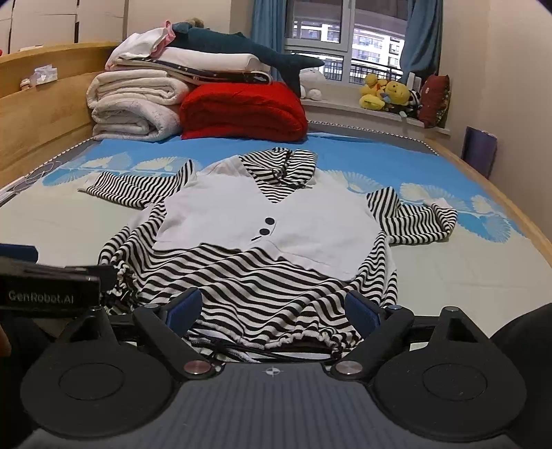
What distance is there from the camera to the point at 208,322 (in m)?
0.310

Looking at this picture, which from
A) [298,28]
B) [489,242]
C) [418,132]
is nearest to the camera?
[489,242]

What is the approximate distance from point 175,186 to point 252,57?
0.804 m

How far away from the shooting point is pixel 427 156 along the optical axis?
3.756ft

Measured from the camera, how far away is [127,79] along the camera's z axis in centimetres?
103.9

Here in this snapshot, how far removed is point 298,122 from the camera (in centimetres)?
107.8

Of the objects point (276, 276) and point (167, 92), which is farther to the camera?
point (167, 92)

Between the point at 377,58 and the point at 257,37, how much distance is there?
1139 millimetres

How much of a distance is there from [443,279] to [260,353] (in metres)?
0.374

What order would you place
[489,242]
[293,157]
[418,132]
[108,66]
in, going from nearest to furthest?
[489,242], [293,157], [108,66], [418,132]

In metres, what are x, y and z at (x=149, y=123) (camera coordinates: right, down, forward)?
(-0.613, -0.538, 1.100)

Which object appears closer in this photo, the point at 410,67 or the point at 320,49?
the point at 410,67

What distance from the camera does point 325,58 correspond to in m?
2.018

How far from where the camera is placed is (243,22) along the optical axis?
1.489 m

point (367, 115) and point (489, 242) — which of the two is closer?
point (489, 242)

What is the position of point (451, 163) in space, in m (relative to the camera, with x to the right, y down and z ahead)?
(0.940, -0.365, 1.099)

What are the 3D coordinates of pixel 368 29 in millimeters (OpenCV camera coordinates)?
(909, -1919, 1777)

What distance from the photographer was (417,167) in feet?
3.201

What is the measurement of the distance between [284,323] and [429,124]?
5.457 ft

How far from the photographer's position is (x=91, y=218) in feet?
1.799

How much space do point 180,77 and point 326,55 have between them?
5.276 feet

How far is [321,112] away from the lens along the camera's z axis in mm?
1479

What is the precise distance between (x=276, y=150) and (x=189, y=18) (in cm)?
132.9
